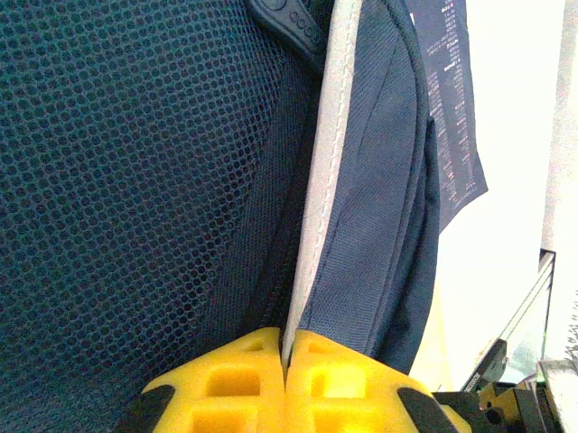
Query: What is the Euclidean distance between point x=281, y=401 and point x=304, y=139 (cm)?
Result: 7.6
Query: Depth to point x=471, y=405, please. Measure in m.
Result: 0.166
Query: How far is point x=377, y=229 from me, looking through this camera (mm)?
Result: 138
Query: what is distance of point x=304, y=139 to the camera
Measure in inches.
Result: 4.4
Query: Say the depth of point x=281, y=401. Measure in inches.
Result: 2.4
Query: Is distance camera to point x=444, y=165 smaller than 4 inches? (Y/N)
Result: N
